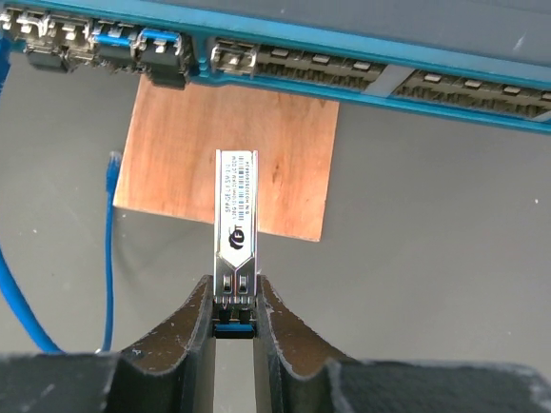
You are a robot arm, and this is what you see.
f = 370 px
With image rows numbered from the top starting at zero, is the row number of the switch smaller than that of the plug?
Yes.

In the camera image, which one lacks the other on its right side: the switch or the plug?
The switch.

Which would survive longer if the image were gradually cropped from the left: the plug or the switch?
The switch.

